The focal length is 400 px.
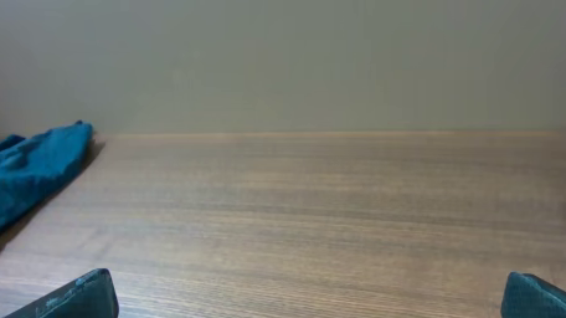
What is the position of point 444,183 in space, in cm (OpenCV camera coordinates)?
(19.1, 2.8, 45.9)

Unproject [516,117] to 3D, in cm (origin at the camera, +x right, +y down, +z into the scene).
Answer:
(33.2, -5.9, 54.0)

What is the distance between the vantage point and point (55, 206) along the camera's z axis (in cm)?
58.4

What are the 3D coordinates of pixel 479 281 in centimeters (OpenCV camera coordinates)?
(16.3, 10.1, 32.3)

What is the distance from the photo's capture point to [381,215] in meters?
0.427

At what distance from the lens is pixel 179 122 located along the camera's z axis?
0.749 m

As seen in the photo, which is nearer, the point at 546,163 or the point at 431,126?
the point at 546,163

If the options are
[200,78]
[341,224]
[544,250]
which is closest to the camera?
[544,250]

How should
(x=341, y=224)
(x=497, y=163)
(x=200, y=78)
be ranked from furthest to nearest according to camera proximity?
(x=200, y=78), (x=497, y=163), (x=341, y=224)

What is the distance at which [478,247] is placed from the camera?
0.357m

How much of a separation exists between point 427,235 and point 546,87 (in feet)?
0.981

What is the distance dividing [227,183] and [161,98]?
26.8cm

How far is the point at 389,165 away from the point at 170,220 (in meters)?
0.281

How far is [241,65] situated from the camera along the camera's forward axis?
25.44 inches

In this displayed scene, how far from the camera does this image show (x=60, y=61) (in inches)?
30.36

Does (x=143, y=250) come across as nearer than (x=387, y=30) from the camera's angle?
Yes

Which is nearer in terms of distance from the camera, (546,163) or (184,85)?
(546,163)

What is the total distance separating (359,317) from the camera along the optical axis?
317mm

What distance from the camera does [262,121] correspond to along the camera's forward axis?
687 mm

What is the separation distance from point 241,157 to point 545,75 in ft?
1.449

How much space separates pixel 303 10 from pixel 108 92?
415 mm

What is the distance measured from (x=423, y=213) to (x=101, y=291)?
377 millimetres

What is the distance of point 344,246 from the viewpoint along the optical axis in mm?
396
